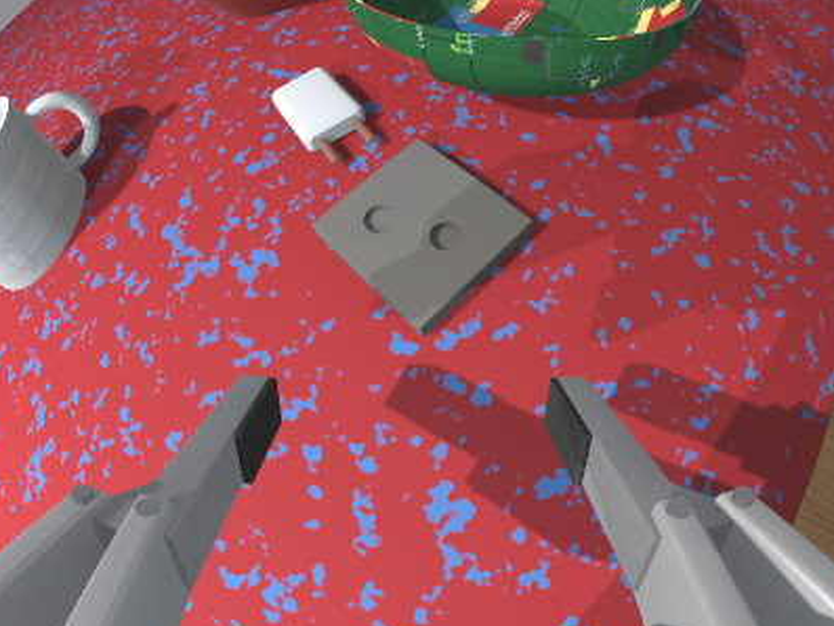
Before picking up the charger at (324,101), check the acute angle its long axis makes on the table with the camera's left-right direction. Around 57 degrees.
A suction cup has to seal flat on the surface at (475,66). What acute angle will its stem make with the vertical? Around 80 degrees.
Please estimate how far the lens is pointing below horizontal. Around 67 degrees.
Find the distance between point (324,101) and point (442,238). Around 0.09m.
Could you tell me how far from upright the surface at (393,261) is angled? Around 90 degrees.
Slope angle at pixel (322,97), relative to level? Around 0 degrees.
